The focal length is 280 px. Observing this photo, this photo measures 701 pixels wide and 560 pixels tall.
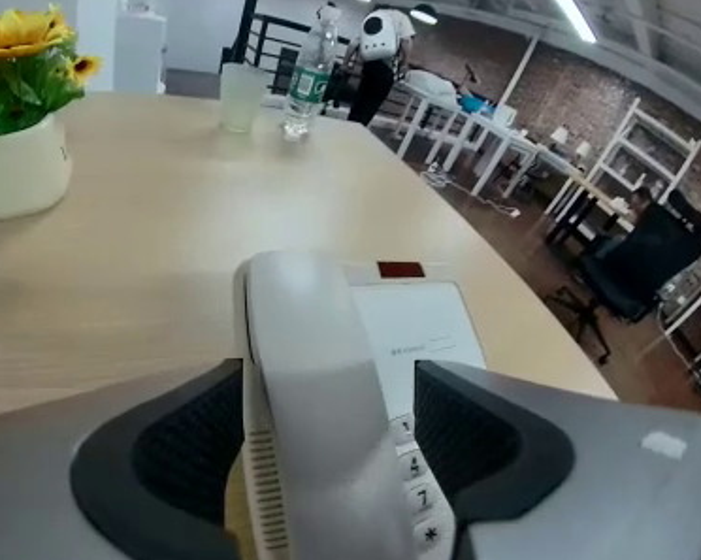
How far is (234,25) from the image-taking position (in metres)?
3.352

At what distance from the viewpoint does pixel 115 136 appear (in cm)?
27.5

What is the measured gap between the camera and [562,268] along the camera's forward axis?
2628 millimetres

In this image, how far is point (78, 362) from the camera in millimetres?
131

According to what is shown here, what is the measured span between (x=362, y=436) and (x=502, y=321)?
27.0cm

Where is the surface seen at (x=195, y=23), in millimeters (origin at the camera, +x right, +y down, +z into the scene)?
(-2470, -4057, 3008)

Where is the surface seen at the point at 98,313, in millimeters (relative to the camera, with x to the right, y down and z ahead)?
(-169, 30, 154)

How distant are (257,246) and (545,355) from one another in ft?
1.145

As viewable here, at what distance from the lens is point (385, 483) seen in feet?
0.360

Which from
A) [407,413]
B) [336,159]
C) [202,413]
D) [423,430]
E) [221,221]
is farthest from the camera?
[336,159]

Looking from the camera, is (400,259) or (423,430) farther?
(400,259)

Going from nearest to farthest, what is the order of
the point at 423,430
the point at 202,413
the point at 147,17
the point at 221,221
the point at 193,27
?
the point at 202,413, the point at 423,430, the point at 221,221, the point at 147,17, the point at 193,27

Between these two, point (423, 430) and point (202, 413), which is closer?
point (202, 413)

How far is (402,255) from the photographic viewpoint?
0.335 metres

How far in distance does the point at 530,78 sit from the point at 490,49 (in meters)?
0.920

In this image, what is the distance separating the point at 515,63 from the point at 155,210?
5.533 m

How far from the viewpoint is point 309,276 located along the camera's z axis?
146 millimetres

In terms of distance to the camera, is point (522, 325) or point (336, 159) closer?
point (522, 325)

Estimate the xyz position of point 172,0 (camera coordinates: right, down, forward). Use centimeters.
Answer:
(-271.5, -422.0, 256.4)

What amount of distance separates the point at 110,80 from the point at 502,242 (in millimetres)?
2976

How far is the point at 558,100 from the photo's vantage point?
3196mm

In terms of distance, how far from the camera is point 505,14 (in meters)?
3.240

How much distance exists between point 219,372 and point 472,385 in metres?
0.069
